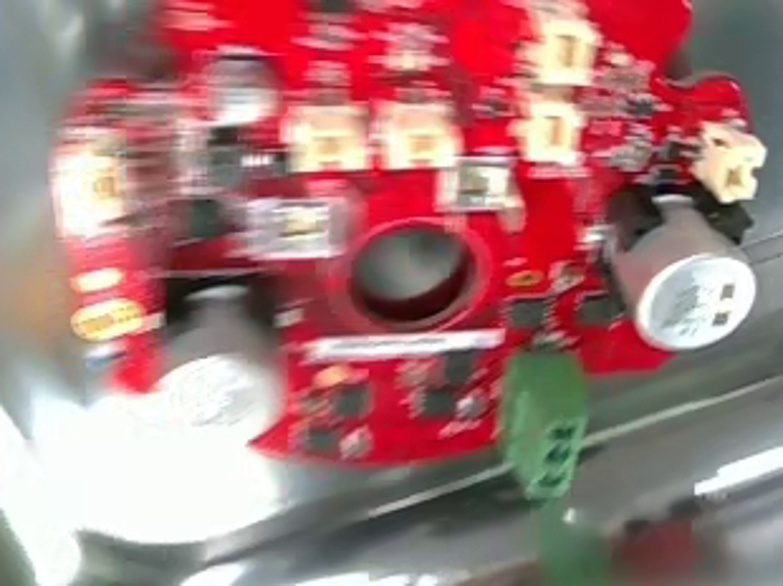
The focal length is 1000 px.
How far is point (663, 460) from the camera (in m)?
0.17
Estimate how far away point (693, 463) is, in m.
0.17
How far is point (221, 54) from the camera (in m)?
0.12
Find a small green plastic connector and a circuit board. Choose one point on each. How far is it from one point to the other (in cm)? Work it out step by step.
Small green plastic connector: pixel (546, 407), depth ≈ 14.5 cm
Circuit board: pixel (420, 142), depth ≈ 12.5 cm
Difference across the image ≈ 4.3 cm
Depth difference = 14.5 - 12.5 = 2.0 cm
Straight-line distance = √(difference across the image² + depth difference²) = √(4.3² + 2.0²) = 4.7 cm
